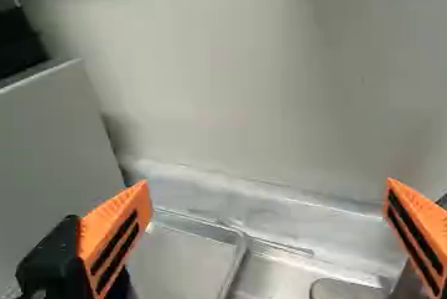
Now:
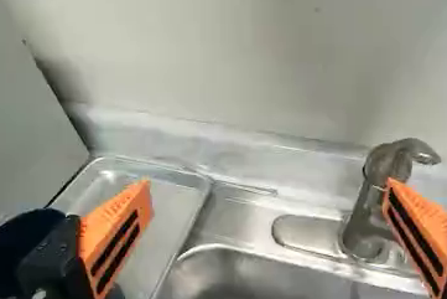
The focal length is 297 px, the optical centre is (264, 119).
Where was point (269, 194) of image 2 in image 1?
[306, 255]
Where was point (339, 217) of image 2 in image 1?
[382, 285]
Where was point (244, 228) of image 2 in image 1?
[281, 291]
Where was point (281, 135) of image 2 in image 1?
[320, 195]
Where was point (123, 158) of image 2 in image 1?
[160, 209]
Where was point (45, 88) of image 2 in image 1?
[105, 140]
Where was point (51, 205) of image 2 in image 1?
hidden
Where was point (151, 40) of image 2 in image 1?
[205, 101]
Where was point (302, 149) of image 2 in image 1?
[342, 210]
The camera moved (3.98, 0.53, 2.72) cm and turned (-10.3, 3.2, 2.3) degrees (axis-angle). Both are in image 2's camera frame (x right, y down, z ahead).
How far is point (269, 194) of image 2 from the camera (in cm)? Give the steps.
In image 1: (306, 255)
Lens distortion: small
Corrected for the turn = (306, 255) rotated by (10.3, -3.2, -2.3) degrees = (291, 193)
Disparity in x = 291 - 269 = 22 px
Pixels from centre = 291 - 264 = 27 px
Depth = (focal length · move right - pixels from centre · move ahead) / disparity = (297 · 3.98 - 27 · 2.72) / 22 = (1182.06 - 73.44) / 22 = 1108.62 / 22 = 50.4 cm
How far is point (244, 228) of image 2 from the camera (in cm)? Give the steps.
In image 1: (281, 291)
Lens distortion: small
Corrected for the turn = (281, 291) rotated by (10.3, -3.2, -2.3) degrees = (269, 225)
Disparity in x = 269 - 244 = 25 px
Pixels from centre = 269 - 264 = 5 px
Depth = (focal length · move right - pixels from centre · move ahead) / disparity = (297 · 3.98 - 5 · 2.72) / 25 = (1182.06 - 13.6) / 25 = 1168.46 / 25 = 46.7 cm
